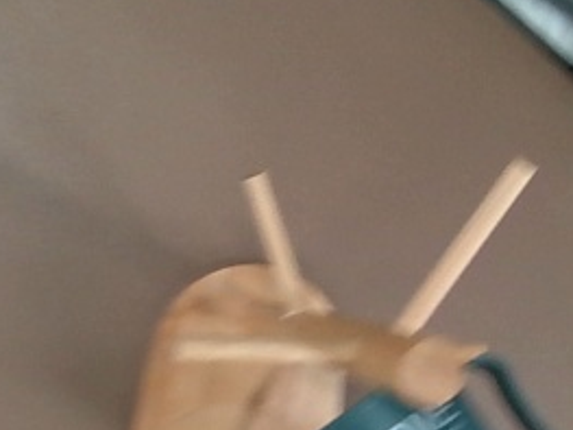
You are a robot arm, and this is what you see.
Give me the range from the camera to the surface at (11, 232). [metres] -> Approximately 0.534 m.
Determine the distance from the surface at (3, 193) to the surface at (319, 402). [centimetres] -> Straight line: 24.6 cm.
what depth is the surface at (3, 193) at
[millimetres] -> Roughly 533 mm from the viewpoint.
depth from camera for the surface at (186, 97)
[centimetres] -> Looks like 56.5 cm.
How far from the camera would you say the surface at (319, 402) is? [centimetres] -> I'd say 56.9 cm.
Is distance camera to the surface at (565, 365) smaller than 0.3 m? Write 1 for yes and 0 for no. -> 0
